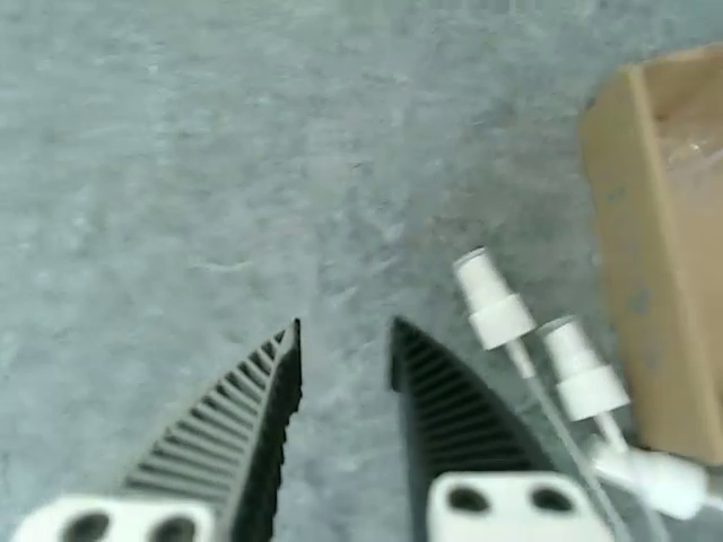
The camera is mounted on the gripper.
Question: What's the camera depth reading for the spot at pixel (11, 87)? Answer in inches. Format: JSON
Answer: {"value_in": 10.9}

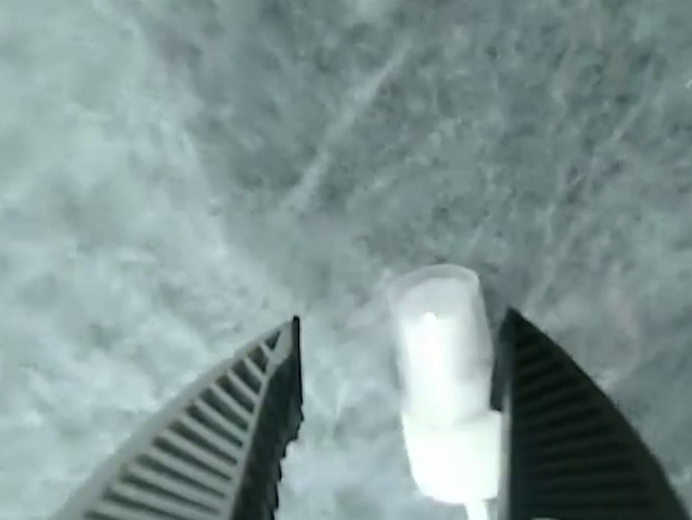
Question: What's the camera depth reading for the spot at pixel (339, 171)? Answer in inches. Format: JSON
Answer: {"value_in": 4.8}

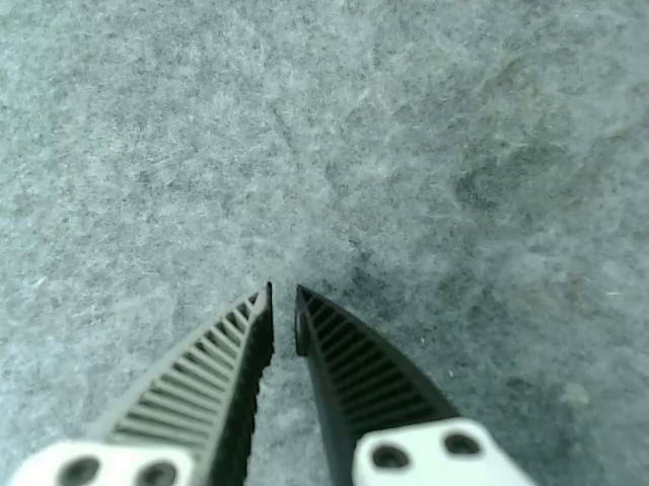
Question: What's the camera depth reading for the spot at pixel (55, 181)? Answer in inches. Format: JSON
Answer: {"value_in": 6.5}

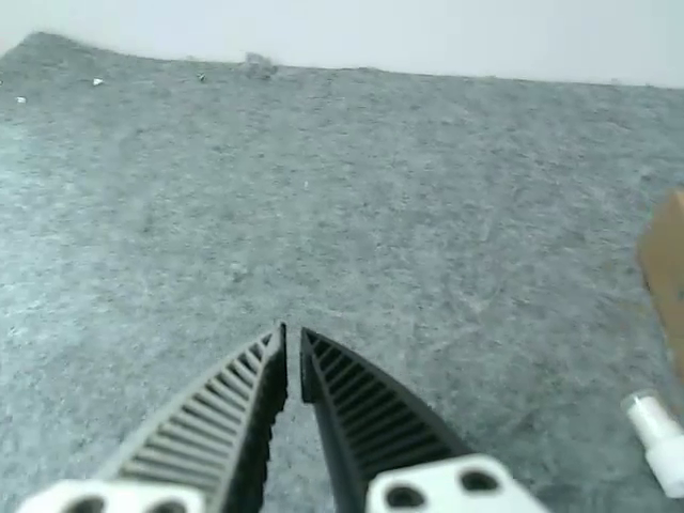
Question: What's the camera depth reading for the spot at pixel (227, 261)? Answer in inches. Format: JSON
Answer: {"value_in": 10.5}

